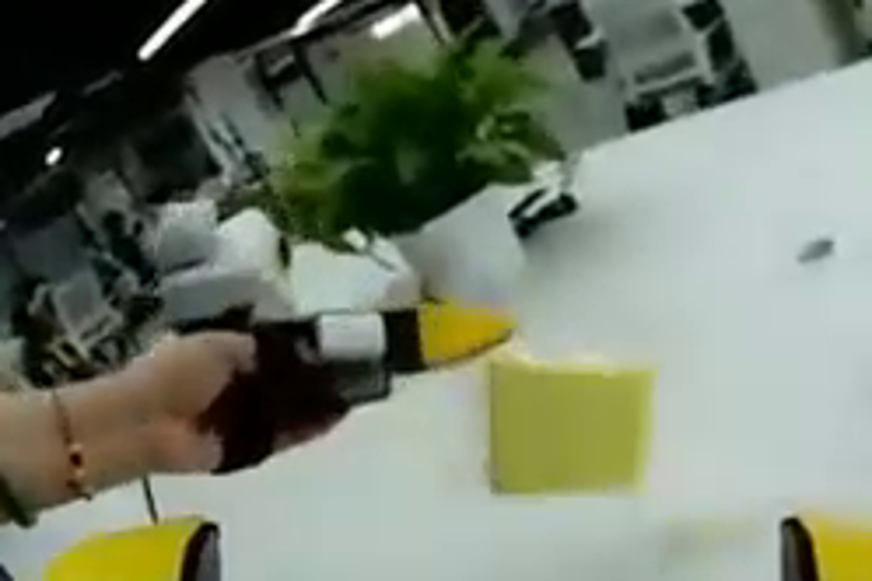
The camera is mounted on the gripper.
the depth move for the square yellow silicone block @ x=572, y=425 to reach the potted plant, relative to the camera, is farther
Left/right direction to push the potted plant to the square yellow silicone block @ x=572, y=425: right.
the on-screen vertical direction for getting the square yellow silicone block @ x=572, y=425 to the potted plant is up
